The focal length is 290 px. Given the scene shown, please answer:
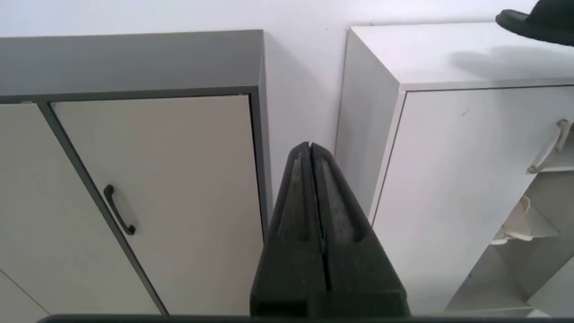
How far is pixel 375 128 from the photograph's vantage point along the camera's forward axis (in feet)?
1.46

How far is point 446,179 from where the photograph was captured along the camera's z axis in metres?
0.45

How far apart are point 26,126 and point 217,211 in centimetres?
26.5

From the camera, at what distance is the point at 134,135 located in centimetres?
38.3

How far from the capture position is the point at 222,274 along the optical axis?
0.59 m

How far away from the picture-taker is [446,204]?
49.1 centimetres

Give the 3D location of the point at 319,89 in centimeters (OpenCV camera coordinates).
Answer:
(7.6, -16.4, 64.7)

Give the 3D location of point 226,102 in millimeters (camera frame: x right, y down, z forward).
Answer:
(-68, -74, 354)

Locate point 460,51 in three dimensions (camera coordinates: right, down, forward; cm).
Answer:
(26.0, -16.8, 44.0)

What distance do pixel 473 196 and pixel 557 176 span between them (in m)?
0.37

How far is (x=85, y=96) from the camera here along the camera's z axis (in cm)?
35.2

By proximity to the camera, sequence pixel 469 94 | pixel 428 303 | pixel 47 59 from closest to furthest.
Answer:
pixel 469 94 < pixel 47 59 < pixel 428 303

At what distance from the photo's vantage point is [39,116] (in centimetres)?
36.5

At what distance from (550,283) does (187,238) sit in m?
0.83

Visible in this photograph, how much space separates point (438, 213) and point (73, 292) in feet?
2.41

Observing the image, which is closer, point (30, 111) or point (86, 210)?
point (30, 111)

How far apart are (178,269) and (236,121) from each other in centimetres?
35.8

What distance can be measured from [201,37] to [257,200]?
302 mm

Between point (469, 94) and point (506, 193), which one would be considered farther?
point (506, 193)

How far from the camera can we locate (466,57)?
0.42 meters

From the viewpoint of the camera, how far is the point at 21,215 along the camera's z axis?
480mm

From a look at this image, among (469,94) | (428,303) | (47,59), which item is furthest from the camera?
(428,303)

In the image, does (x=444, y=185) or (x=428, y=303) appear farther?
(x=428, y=303)
